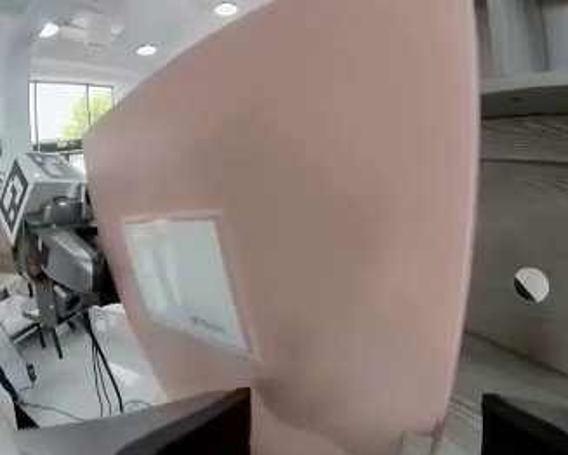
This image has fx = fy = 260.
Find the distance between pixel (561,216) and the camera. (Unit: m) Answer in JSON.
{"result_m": 0.188}
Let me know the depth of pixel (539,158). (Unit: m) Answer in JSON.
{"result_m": 0.201}
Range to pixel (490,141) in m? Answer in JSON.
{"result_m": 0.252}
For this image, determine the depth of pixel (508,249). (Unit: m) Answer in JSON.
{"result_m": 0.258}
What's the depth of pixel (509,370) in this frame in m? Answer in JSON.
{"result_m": 0.231}
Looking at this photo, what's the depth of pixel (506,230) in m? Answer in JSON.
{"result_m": 0.258}
